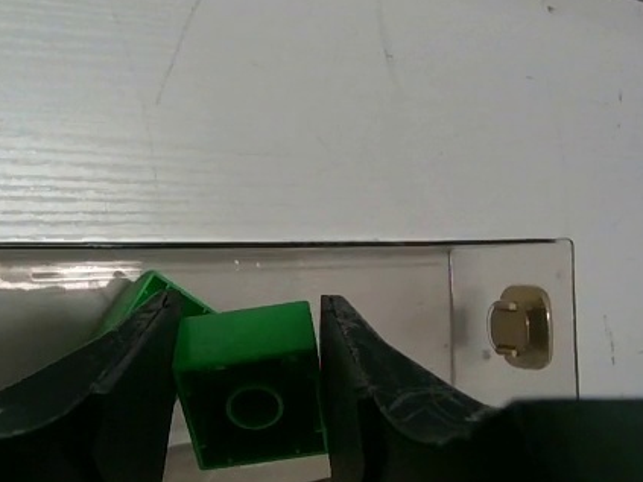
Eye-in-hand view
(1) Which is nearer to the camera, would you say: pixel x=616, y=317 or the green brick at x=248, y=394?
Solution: That would be the green brick at x=248, y=394.
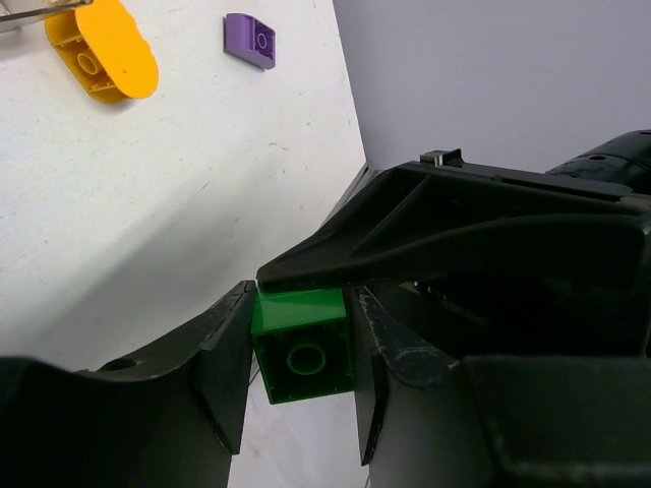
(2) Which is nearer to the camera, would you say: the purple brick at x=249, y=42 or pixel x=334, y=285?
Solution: That would be pixel x=334, y=285.
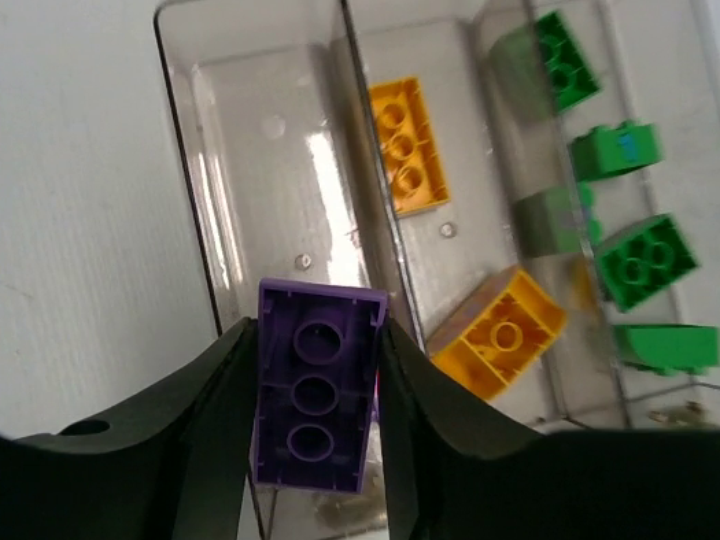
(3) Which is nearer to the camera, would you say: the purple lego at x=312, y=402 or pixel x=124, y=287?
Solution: That would be the purple lego at x=312, y=402.
